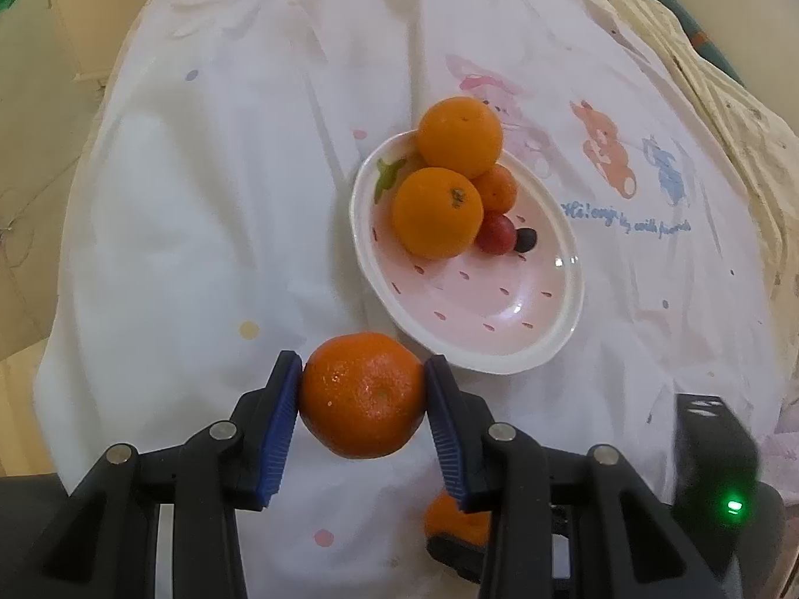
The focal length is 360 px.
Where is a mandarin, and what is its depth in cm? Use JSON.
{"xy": [360, 402], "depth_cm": 9.8}
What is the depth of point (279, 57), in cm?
25.5
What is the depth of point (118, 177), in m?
0.194
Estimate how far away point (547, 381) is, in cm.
24.2
